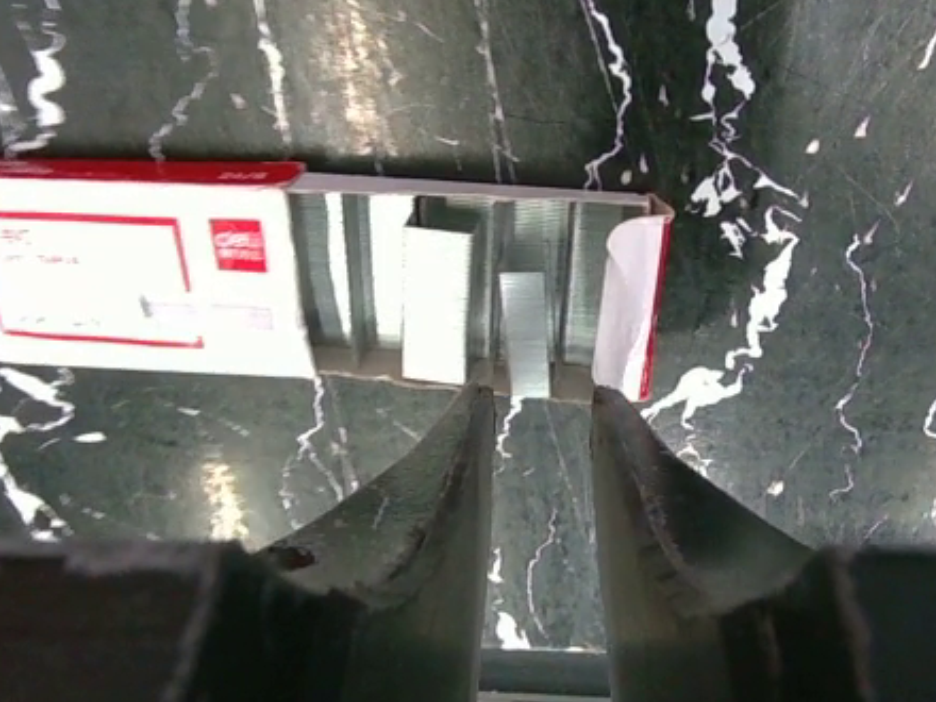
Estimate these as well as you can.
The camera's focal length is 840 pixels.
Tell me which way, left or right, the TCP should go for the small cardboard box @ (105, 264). left
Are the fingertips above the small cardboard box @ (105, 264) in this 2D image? no
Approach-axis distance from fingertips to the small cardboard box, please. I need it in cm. 2.2
